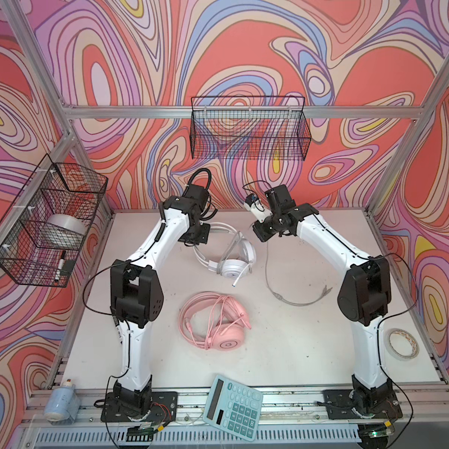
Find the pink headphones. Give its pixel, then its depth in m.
(233, 321), 0.773 m
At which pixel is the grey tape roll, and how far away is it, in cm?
(59, 230), 71.4 cm
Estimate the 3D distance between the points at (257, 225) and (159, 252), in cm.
37.1
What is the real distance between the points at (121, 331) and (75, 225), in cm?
33.8
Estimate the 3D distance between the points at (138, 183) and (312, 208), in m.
0.77
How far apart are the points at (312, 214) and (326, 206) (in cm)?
66.1
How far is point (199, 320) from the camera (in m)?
0.91
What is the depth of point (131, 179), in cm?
115.4
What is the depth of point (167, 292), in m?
0.97
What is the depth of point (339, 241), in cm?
61.0
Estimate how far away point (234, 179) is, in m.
1.17
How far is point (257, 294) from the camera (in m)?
0.97
